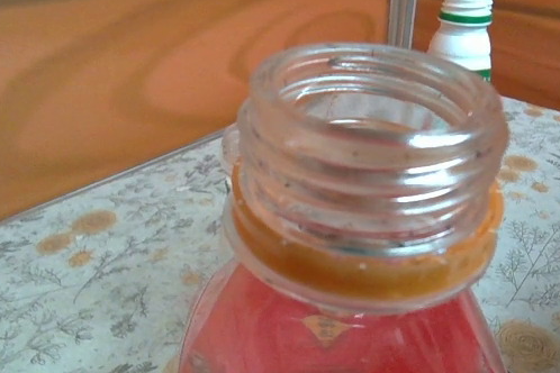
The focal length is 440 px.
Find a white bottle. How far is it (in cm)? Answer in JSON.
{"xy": [460, 41], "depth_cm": 33.1}
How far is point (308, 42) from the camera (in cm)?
70.1
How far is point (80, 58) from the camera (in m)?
0.46
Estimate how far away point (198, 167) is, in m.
0.51
